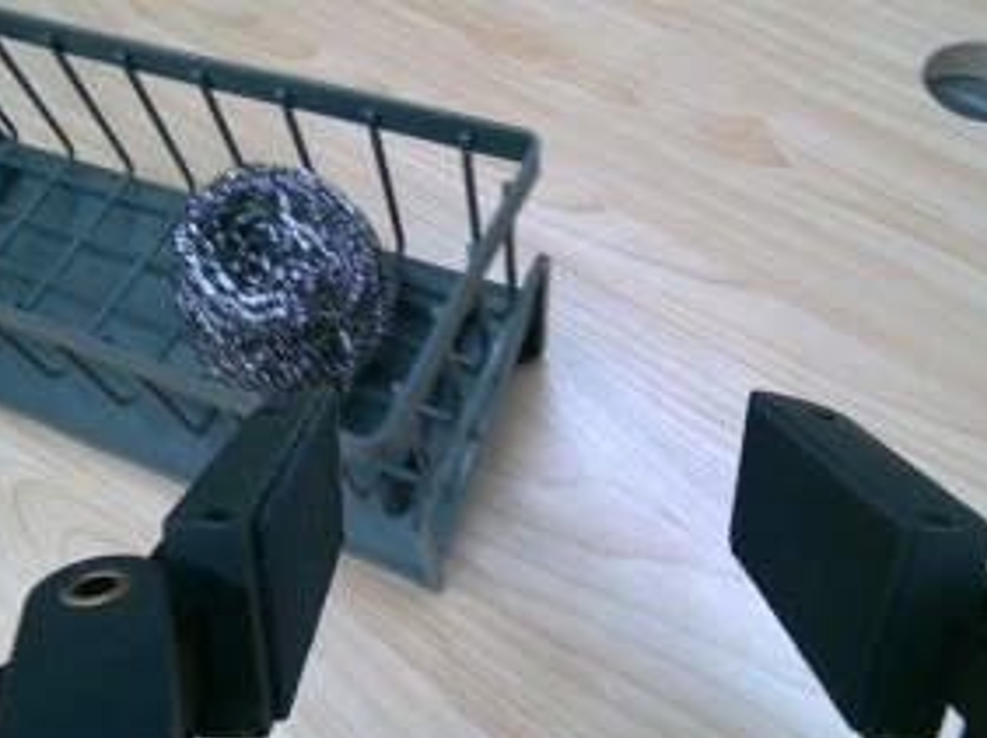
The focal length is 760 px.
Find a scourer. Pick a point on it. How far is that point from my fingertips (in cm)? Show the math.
Where the fingertips would meet: pixel (538, 463), depth: about 11.2 cm
Scourer: pixel (281, 285), depth: about 18.2 cm
Ahead = object depth - fingertip depth = 18.2 - 11.2 = 7.0 cm
Right of the fingertips: about -5.6 cm
Down from the fingertips: about -3.9 cm
Straight-line distance = sqrt(ahead^2 + right^2 + down^2) = sqrt(7.0^2 + (-5.6)^2 + (-3.9)^2) = 9.8 cm
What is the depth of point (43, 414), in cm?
26.5
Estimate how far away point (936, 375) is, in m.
0.26
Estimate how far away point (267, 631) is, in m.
0.08
